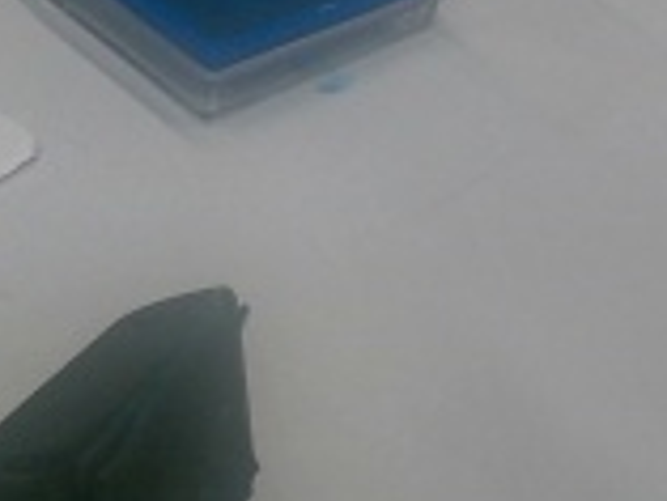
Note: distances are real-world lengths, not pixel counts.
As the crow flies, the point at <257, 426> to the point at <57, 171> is 7.3 cm.
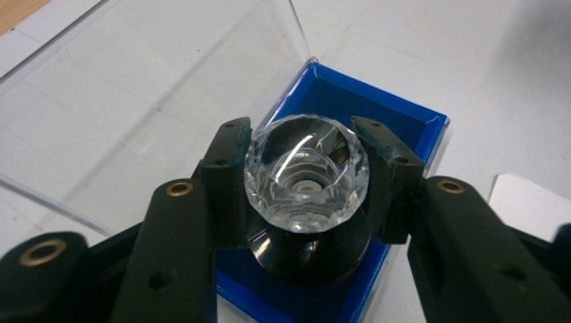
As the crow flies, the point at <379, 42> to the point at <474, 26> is 7.0 cm.
